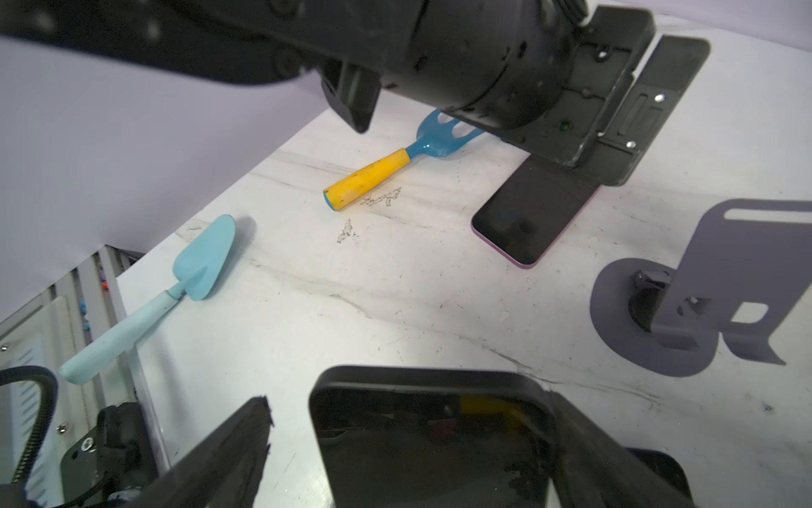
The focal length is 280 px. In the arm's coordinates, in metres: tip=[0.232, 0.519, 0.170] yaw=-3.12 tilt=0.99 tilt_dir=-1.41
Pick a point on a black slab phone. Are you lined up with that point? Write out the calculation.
Black slab phone: pixel (430, 448)
Spot straight below the gripper: (402, 410)
Gap right in the picture ~ 0.010 m
Gap up in the picture ~ -0.009 m
Picture right, in the arm's axes = (cos(yaw), sin(yaw)) = (cos(-3.12), sin(-3.12)) = (-1.000, -0.022)
Picture up, in the arm's axes = (-sin(yaw), cos(yaw)) = (0.022, -1.000)
Move = gap right * picture right + gap up * picture up = 0.010 * (-1.000, -0.022) + (-0.009) * (0.022, -1.000) = (-0.010, 0.009) m
Goal = tip + move = (0.232, 0.519) + (-0.010, 0.009) = (0.222, 0.528) m
Distance to move = sqrt((-0.010)**2 + 0.009**2) = 0.013 m
Lined up (within 0.02 m)? 0.013 < 0.02, so yes
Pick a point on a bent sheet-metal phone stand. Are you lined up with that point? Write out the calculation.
Bent sheet-metal phone stand: pixel (725, 282)
Spot straight below the gripper: (402, 410)
Gap right in the picture ~ 0.163 m
Gap up in the picture ~ 0.060 m
Picture right, in the arm's axes = (cos(yaw), sin(yaw)) = (cos(-3.12), sin(-3.12)) = (-1.000, -0.022)
Picture up, in the arm's axes = (-sin(yaw), cos(yaw)) = (0.022, -1.000)
Move = gap right * picture right + gap up * picture up = 0.163 * (-1.000, -0.022) + 0.060 * (0.022, -1.000) = (-0.162, -0.064) m
Goal = tip + move = (0.232, 0.519) + (-0.162, -0.064) = (0.070, 0.455) m
Distance to move = sqrt((-0.162)**2 + (-0.064)**2) = 0.174 m
Lined up (within 0.02 m)? 0.174 >= 0.02, so no
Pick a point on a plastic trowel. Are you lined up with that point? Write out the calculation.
Plastic trowel: pixel (178, 289)
Spot straight below the gripper: (402, 410)
Gap right in the picture ~ -0.273 m
Gap up in the picture ~ 0.108 m
Picture right, in the arm's axes = (cos(yaw), sin(yaw)) = (cos(-3.12), sin(-3.12)) = (-1.000, -0.022)
Picture up, in the arm's axes = (-sin(yaw), cos(yaw)) = (0.022, -1.000)
Move = gap right * picture right + gap up * picture up = -0.273 * (-1.000, -0.022) + 0.108 * (0.022, -1.000) = (0.275, -0.102) m
Goal = tip + move = (0.232, 0.519) + (0.275, -0.102) = (0.507, 0.417) m
Distance to move = sqrt(0.275**2 + (-0.102)**2) = 0.293 m
Lined up (within 0.02 m)? 0.293 >= 0.02, so no
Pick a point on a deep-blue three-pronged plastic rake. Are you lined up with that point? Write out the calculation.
Deep-blue three-pronged plastic rake: pixel (373, 174)
Spot straight below the gripper: (402, 410)
Gap right in the picture ~ -0.058 m
Gap up in the picture ~ 0.214 m
Picture right, in the arm's axes = (cos(yaw), sin(yaw)) = (cos(-3.12), sin(-3.12)) = (-1.000, -0.022)
Picture up, in the arm's axes = (-sin(yaw), cos(yaw)) = (0.022, -1.000)
Move = gap right * picture right + gap up * picture up = -0.058 * (-1.000, -0.022) + 0.214 * (0.022, -1.000) = (0.063, -0.213) m
Goal = tip + move = (0.232, 0.519) + (0.063, -0.213) = (0.295, 0.306) m
Distance to move = sqrt(0.063**2 + (-0.213)**2) = 0.222 m
Lined up (within 0.02 m)? 0.222 >= 0.02, so no
